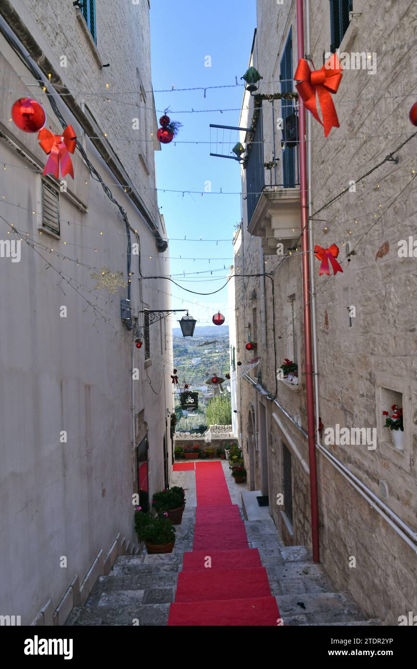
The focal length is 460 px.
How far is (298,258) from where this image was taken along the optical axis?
7.13 metres

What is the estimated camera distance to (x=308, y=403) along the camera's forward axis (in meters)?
6.32

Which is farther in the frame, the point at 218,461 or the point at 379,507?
the point at 218,461

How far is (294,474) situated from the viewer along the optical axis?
767 centimetres

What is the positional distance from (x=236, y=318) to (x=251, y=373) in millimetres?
5823

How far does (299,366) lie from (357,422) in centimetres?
254

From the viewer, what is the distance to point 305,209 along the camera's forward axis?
6.40 meters

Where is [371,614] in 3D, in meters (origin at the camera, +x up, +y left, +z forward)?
(-2.60, -1.51, 4.26)

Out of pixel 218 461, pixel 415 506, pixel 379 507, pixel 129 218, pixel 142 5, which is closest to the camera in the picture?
pixel 415 506

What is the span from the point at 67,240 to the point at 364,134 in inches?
133

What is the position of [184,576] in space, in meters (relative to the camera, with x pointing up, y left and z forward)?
(-3.07, 0.30, 5.81)

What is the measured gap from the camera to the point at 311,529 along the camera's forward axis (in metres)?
6.30

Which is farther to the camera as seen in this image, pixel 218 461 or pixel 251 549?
pixel 218 461

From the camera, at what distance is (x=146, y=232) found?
1212cm

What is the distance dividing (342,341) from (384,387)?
1234mm

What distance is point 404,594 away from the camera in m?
3.55

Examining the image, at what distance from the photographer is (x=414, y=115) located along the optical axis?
98.8 inches

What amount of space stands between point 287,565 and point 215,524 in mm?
5146

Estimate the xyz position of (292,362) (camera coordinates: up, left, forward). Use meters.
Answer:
(-0.48, -1.42, 7.74)

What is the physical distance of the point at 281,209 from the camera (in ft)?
22.4

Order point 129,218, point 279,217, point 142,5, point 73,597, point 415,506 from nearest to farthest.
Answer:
point 415,506 → point 73,597 → point 279,217 → point 129,218 → point 142,5

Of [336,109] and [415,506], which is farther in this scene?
[336,109]

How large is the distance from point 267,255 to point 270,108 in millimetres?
2984
